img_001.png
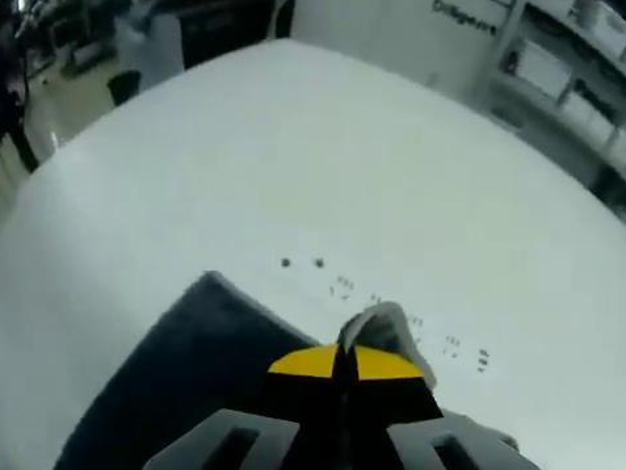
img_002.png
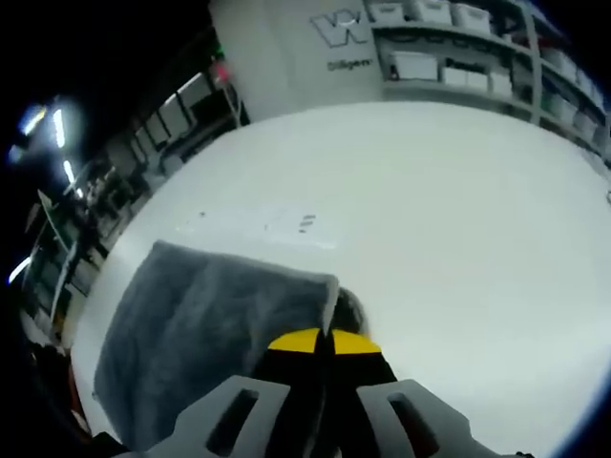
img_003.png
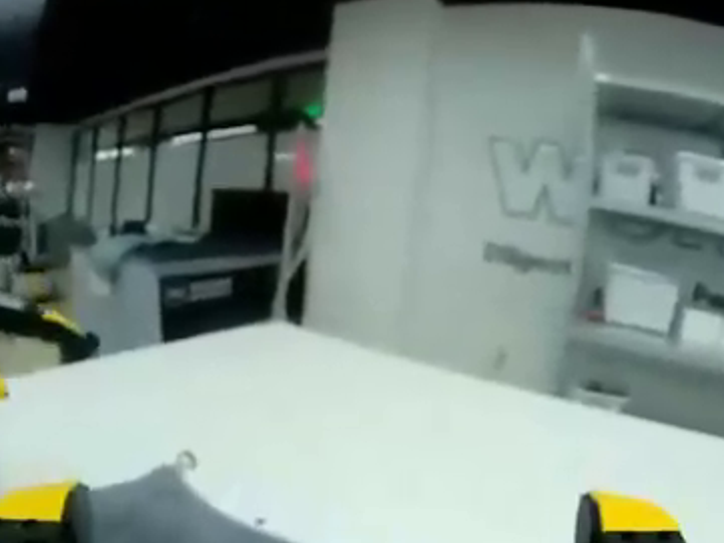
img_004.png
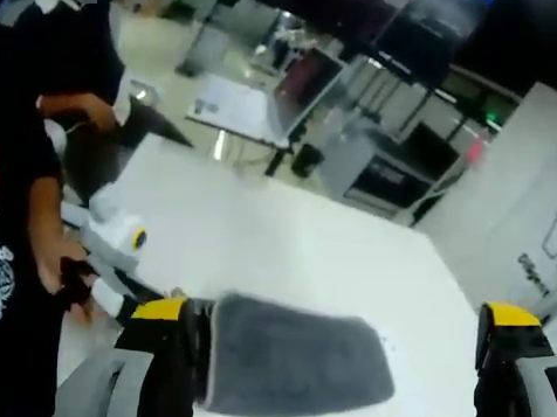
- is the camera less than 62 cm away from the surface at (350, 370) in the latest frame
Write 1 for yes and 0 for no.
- 1
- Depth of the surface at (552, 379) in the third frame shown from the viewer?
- 230 cm
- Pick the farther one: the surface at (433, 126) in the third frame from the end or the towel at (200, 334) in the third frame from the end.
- the surface at (433, 126) in the third frame from the end
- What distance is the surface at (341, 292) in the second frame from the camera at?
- 14 cm
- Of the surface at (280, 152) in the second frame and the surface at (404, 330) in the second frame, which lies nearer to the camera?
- the surface at (404, 330) in the second frame
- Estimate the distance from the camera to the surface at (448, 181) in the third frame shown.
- 253 cm
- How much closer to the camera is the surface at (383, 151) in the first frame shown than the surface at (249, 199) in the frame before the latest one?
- 307 cm
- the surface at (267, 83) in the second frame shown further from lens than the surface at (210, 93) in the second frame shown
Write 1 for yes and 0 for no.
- 0
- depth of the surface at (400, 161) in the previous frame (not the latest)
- 262 cm
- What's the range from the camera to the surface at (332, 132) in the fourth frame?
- 254 cm
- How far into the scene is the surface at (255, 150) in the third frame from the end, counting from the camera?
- 45 cm
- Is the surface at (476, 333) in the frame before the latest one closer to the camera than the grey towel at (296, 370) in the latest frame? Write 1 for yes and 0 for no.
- 0
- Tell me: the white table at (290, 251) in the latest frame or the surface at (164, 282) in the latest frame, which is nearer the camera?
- the surface at (164, 282) in the latest frame
